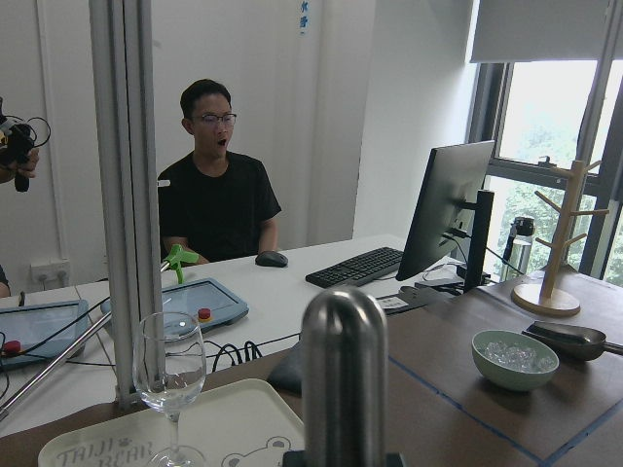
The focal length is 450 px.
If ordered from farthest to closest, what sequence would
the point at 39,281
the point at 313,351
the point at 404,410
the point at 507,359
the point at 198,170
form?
1. the point at 39,281
2. the point at 198,170
3. the point at 507,359
4. the point at 404,410
5. the point at 313,351

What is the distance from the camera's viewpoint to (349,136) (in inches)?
95.89

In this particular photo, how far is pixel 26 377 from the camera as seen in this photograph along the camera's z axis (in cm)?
85.4

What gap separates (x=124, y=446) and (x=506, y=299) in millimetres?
878

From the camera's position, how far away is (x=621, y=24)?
118.4 centimetres

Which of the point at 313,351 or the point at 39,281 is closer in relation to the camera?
the point at 313,351

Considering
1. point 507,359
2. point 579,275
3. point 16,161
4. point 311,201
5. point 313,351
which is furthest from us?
point 311,201

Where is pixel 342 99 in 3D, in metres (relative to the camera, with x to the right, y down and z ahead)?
(0.161, -0.733, 2.431)

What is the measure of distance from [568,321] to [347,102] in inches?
67.63

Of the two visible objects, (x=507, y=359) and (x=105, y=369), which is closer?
(x=507, y=359)

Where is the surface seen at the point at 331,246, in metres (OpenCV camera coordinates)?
(0.073, 0.040, 1.702)

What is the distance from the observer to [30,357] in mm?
882

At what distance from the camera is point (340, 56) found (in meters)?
2.389

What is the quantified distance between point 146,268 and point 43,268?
205.1cm

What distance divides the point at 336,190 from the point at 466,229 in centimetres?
129.9

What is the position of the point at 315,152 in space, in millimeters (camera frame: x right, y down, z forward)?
(22, -486, 2622)

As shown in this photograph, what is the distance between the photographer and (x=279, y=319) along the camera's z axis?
1.130 metres

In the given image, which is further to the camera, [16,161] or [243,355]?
[16,161]

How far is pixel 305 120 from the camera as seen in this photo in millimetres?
2599

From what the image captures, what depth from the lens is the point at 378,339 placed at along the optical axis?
0.113 m

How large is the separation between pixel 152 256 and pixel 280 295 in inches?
27.39

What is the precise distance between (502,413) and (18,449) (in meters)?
0.659

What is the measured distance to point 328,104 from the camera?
250.0 centimetres
